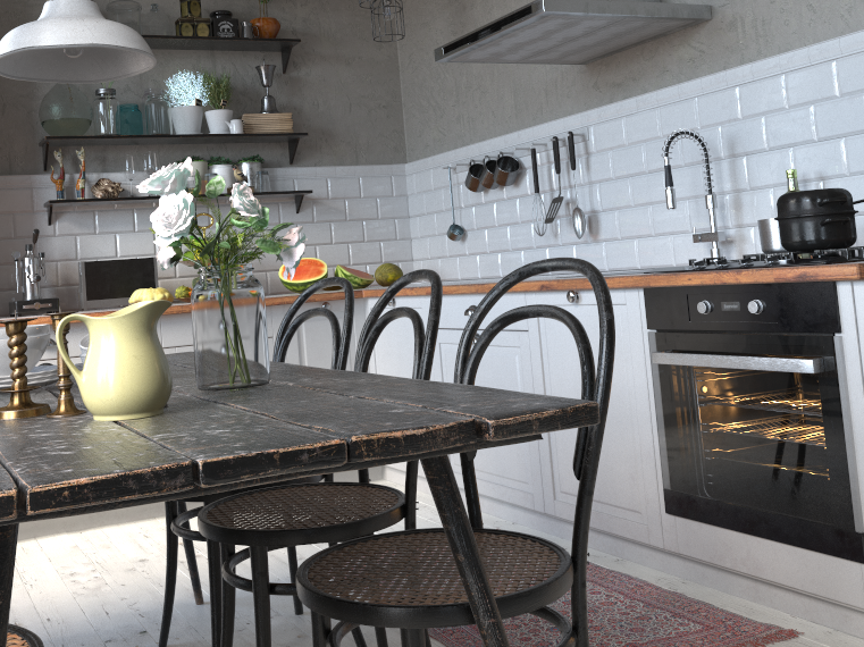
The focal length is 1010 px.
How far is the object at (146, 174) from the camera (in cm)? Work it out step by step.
Edges: (148, 151), (143, 195)
Physical size ≈ 21.8 cm
Size in pixels = √((148 − 143)² + (195 − 151)²) = 44 px
Distance from the camera = focal length × physical size ÷ size in pixels = 1010 × 21.8 ÷ 44 = 500.4 cm
